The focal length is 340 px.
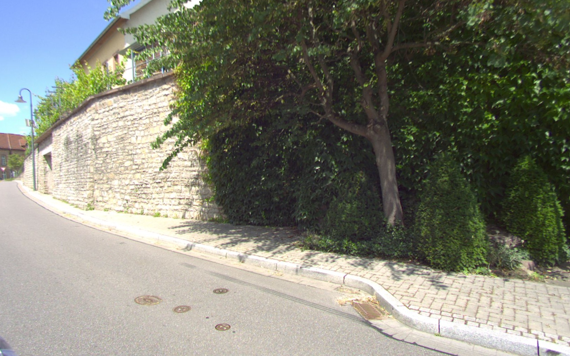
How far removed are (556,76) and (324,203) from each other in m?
4.10

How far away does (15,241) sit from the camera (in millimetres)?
7260

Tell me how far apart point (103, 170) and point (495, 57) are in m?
11.7

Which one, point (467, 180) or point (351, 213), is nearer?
point (467, 180)

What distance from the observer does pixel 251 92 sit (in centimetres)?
822

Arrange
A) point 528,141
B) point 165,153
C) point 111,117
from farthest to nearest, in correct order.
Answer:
point 111,117
point 165,153
point 528,141

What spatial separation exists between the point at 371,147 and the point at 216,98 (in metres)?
3.43

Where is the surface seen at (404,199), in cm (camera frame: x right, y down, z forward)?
(200, 35, 596)

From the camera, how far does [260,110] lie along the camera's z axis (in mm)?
6976

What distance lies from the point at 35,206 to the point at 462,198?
1734 cm

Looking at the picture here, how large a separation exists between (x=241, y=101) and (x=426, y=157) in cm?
363

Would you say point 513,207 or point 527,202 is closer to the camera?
point 527,202

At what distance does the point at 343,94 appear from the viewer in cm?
680

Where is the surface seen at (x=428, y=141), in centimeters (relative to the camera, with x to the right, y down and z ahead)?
(263, -66, 650)

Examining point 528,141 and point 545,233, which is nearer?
point 545,233

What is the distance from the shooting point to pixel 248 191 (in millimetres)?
7939

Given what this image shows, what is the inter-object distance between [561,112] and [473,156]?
133 centimetres

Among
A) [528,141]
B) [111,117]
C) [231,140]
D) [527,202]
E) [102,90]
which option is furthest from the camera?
[102,90]

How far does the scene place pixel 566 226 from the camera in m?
5.09

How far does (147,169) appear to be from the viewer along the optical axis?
33.5 ft

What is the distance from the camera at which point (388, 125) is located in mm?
5677

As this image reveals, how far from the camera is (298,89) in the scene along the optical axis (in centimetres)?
751

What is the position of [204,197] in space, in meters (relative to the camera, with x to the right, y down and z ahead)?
(-2.12, 0.49, 8.90)
